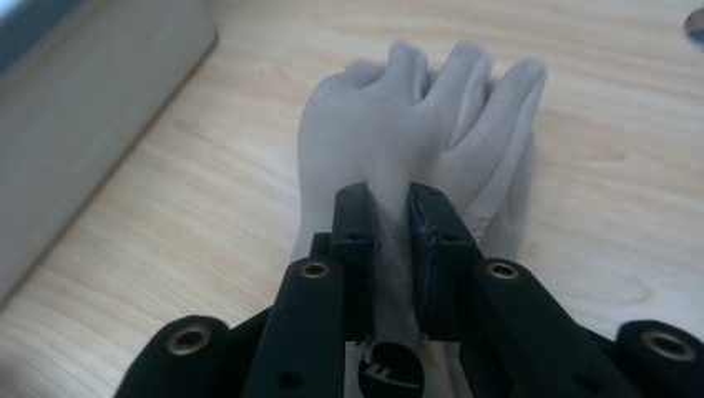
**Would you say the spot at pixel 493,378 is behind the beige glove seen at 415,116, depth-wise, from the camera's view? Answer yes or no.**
No

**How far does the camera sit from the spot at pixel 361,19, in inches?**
I'd say 9.8 in.

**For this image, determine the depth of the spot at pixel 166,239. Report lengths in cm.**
Depth: 18.7 cm.

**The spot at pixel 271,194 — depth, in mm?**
That's 191 mm.

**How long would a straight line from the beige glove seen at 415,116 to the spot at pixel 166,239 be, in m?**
Somewhere around 0.147 m.

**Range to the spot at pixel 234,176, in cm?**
I'd say 20.0 cm.

